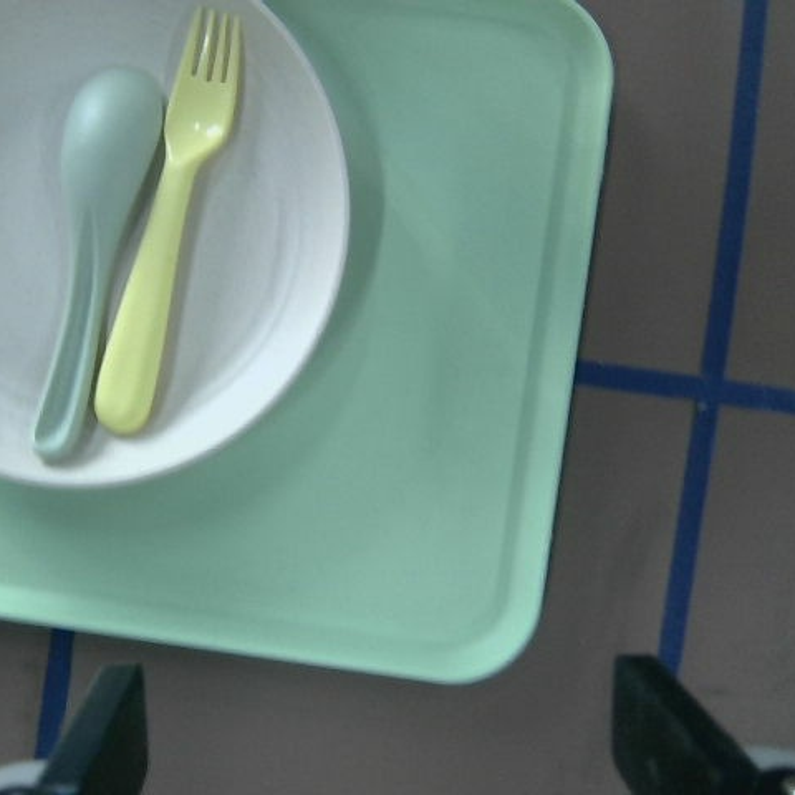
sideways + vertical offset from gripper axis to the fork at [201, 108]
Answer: 5.8 cm left and 15.5 cm up.
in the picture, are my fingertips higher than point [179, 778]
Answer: Yes.
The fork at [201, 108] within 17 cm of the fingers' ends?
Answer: No.
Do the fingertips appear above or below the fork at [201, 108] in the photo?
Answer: Below.
